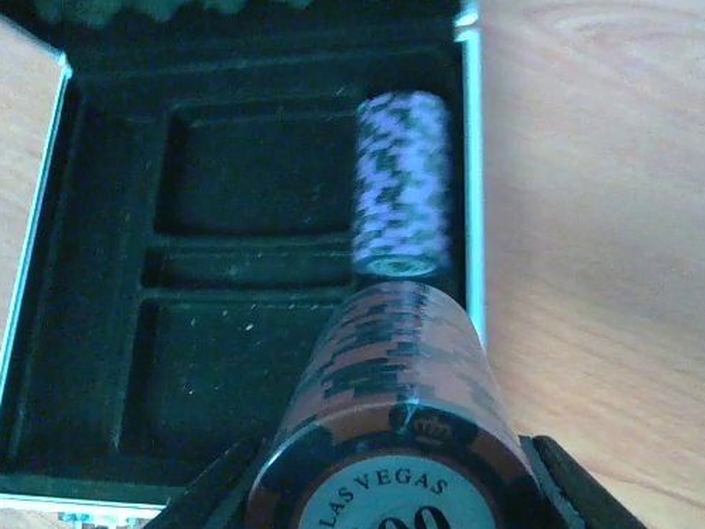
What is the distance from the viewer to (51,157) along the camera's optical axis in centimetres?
26.9

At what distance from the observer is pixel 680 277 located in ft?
0.73

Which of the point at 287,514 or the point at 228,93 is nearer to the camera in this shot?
the point at 287,514

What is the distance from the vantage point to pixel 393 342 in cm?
8.7

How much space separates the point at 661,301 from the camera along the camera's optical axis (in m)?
0.22

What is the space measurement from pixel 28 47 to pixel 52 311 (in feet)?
0.60

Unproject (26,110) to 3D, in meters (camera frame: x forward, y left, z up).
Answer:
(0.327, 0.186, 0.088)

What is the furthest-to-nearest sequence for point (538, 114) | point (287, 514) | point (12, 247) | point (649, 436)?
point (12, 247), point (538, 114), point (649, 436), point (287, 514)

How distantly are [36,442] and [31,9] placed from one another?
185 millimetres

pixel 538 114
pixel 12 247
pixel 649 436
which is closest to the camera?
pixel 649 436

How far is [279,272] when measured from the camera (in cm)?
24.7

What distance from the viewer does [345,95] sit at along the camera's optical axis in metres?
0.26

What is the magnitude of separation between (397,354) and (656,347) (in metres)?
0.18

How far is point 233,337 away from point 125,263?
6.7 cm

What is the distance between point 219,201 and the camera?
26.3 cm

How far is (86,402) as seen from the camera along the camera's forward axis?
0.24 metres

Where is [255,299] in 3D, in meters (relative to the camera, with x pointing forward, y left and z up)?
(0.242, 0.042, -0.015)

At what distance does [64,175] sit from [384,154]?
0.16 meters

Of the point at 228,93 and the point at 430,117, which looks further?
the point at 228,93

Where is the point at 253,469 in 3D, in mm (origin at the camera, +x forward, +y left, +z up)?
(77, 14, -28)

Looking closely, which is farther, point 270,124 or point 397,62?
point 270,124

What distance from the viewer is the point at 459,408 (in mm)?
68

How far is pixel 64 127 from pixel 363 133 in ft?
0.49
